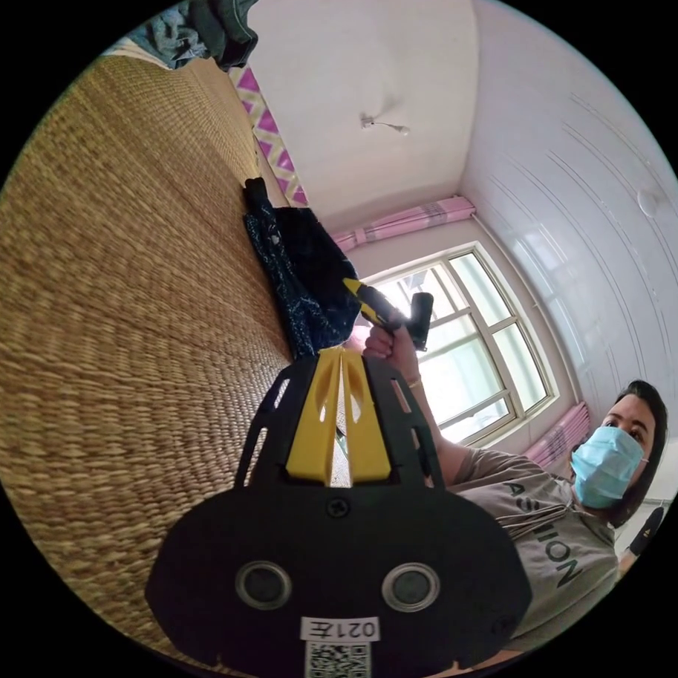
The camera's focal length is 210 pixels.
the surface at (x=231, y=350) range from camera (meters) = 0.2
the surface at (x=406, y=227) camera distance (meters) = 2.2
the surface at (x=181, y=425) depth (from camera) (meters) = 0.1
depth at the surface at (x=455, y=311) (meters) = 2.1
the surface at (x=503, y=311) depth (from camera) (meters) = 1.9
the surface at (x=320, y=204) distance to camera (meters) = 2.0
